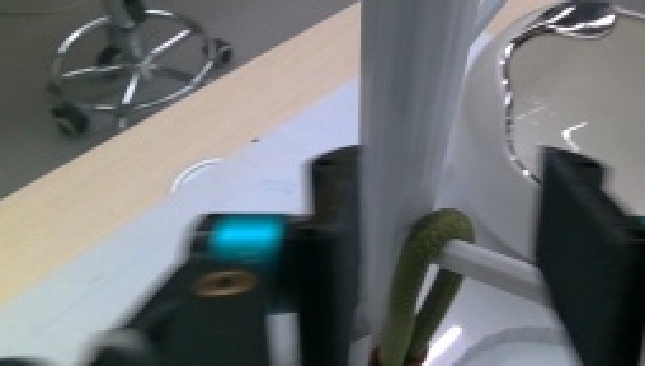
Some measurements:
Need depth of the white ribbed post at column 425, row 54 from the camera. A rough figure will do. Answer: 9 centimeters
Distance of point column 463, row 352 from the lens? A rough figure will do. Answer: 25 centimeters
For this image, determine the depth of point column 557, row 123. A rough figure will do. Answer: 29 centimeters
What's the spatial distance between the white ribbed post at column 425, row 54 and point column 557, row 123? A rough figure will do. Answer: 22 centimeters
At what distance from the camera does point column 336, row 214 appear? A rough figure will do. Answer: 8 centimeters
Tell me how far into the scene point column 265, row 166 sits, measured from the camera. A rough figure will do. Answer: 34 centimeters
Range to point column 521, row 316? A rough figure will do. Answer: 26 centimeters
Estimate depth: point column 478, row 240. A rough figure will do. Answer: 29 centimeters
